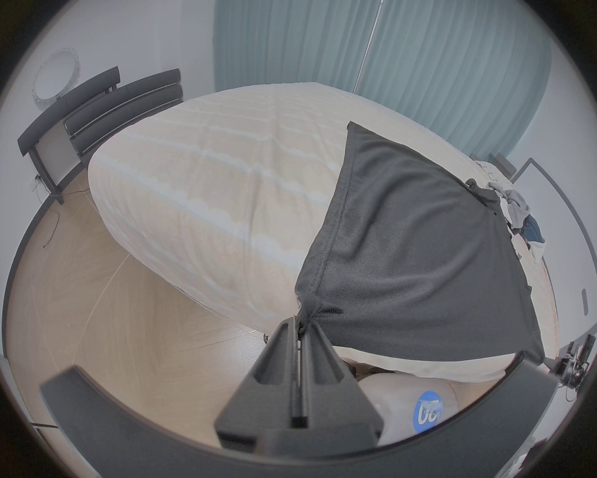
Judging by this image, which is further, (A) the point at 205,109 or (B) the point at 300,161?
(A) the point at 205,109

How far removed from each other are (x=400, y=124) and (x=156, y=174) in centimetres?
86.9

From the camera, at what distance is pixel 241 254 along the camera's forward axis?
13.3 cm

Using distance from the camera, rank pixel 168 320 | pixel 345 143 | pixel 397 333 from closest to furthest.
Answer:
pixel 397 333 < pixel 345 143 < pixel 168 320

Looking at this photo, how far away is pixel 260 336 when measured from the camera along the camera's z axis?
0.456m

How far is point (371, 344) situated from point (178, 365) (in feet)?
1.885

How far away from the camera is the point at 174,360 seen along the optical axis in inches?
13.64

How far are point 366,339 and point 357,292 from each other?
0.039 meters

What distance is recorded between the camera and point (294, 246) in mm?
136

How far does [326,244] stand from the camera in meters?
0.128

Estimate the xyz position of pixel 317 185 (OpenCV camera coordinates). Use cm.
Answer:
(2.2, -6.3, 18.1)

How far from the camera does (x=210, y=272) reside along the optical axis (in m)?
0.147

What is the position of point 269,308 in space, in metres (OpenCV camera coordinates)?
(-0.027, 0.066, 0.145)

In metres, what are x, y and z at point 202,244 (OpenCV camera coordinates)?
(-0.088, 0.005, 0.137)

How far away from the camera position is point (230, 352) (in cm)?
40.9

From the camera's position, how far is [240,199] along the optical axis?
15.1 centimetres

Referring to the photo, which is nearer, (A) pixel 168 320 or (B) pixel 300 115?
(B) pixel 300 115

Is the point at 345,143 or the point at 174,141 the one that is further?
the point at 345,143

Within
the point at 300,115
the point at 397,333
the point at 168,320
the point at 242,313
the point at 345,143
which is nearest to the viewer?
the point at 397,333

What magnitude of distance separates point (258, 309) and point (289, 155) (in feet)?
0.641

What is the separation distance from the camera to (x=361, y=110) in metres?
0.510

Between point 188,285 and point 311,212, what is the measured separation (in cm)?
21.0

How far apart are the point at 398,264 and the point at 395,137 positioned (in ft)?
1.549
